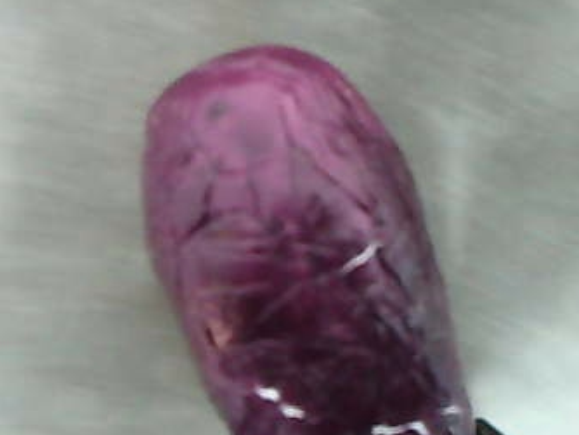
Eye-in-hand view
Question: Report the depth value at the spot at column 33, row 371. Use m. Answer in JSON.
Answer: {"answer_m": 0.143}

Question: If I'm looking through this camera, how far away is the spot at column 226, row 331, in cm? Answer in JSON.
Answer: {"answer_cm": 9.8}

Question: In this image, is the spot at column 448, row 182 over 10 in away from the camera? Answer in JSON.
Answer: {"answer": false}

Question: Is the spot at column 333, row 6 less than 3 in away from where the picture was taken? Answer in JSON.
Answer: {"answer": false}

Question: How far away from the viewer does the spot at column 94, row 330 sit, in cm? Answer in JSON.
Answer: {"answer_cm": 14.3}

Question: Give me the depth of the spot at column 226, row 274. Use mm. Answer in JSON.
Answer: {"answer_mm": 95}

